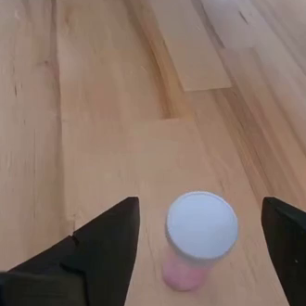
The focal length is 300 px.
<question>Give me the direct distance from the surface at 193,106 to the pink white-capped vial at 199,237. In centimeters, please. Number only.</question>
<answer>14.2</answer>
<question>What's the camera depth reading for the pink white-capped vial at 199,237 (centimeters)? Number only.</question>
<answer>10.1</answer>
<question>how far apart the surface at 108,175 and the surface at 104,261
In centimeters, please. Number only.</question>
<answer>12.1</answer>
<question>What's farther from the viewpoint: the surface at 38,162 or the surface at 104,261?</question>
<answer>surface at 38,162</answer>
